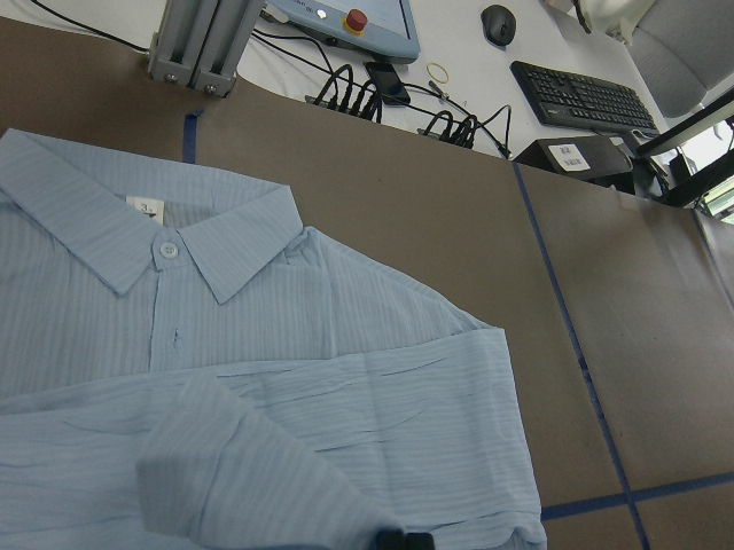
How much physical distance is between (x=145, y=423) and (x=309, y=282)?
16.2 cm

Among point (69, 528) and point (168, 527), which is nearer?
point (168, 527)

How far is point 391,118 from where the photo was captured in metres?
0.763

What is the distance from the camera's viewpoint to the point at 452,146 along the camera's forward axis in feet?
2.031

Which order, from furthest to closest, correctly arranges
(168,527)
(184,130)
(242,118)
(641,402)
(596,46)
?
1. (596,46)
2. (641,402)
3. (242,118)
4. (184,130)
5. (168,527)

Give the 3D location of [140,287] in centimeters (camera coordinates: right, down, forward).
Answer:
(-15.2, 0.6, 35.7)

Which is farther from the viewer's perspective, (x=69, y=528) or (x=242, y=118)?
(x=242, y=118)

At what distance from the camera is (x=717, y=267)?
83.4 cm

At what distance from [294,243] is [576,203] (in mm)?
432

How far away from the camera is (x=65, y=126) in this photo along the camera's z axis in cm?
38.4

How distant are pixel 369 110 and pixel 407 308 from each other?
0.296 meters

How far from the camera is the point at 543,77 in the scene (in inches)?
41.25

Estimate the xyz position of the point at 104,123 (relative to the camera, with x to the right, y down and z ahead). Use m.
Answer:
(-0.198, -0.117, 0.401)

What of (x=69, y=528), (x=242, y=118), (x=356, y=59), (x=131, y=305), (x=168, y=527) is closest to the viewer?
(x=168, y=527)

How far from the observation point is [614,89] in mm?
1203

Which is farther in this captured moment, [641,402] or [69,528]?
[641,402]

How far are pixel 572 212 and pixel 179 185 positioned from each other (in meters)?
0.493

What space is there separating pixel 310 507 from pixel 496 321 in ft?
1.150

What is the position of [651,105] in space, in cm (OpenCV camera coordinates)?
(70.9, -43.0, 132.7)

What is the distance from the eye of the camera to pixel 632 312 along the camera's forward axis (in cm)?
65.0

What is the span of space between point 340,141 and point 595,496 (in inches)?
15.97

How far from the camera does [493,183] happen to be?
625mm

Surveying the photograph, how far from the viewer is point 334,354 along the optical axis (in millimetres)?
406
